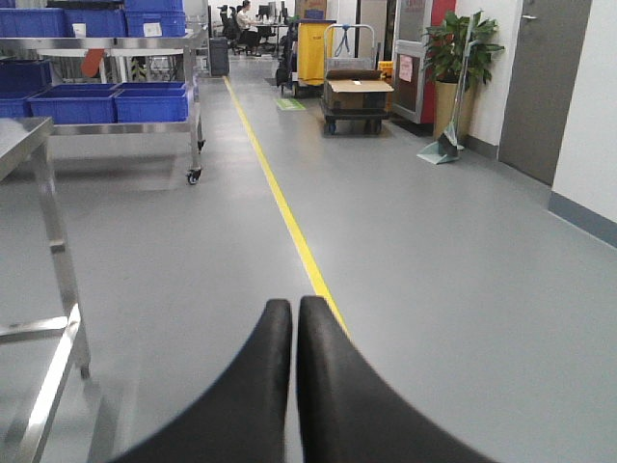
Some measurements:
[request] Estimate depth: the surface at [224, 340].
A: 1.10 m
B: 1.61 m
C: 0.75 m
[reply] B
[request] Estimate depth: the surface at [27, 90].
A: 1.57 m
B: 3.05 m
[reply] B
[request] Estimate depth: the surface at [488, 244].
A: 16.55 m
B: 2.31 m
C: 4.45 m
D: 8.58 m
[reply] B
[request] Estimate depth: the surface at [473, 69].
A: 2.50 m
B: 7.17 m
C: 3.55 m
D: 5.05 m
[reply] C
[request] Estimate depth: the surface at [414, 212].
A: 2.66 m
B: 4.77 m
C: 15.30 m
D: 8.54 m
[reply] A
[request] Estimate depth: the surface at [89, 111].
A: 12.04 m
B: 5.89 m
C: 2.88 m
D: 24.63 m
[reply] C
